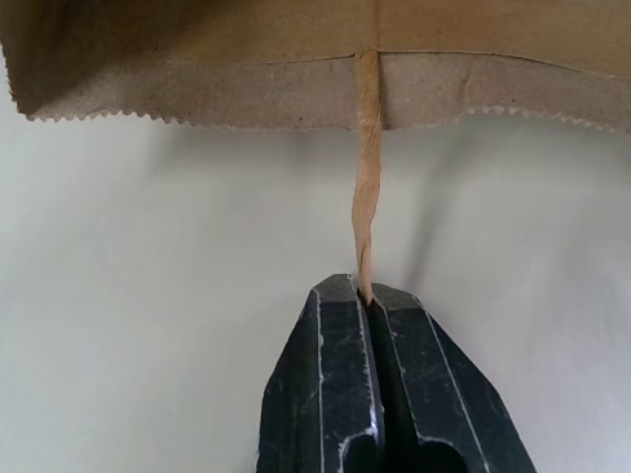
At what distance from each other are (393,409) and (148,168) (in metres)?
0.09

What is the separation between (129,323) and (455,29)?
9.7 cm

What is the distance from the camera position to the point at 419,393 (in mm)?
64

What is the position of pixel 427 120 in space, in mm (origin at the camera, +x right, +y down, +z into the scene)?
(24, -25, 110)

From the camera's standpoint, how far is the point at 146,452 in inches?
3.78

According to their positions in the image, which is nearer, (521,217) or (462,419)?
(462,419)

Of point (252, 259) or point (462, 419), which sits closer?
point (462, 419)

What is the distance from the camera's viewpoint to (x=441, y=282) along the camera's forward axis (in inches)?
4.21

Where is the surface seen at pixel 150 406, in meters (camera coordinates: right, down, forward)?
(-0.032, 0.033, 0.100)

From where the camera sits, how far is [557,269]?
109mm

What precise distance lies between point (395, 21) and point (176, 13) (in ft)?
0.16

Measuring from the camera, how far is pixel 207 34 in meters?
0.12

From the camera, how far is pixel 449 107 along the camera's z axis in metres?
0.11

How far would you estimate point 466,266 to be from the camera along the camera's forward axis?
10.9 cm

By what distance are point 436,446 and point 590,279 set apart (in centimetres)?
6.7

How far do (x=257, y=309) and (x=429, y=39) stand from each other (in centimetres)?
7.1

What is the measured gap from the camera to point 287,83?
11.3 cm

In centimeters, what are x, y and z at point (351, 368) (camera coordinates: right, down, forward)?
(0.5, 1.7, 6.7)

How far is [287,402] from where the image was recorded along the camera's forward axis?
0.214ft

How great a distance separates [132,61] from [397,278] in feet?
0.24

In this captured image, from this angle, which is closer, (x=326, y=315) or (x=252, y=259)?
(x=326, y=315)
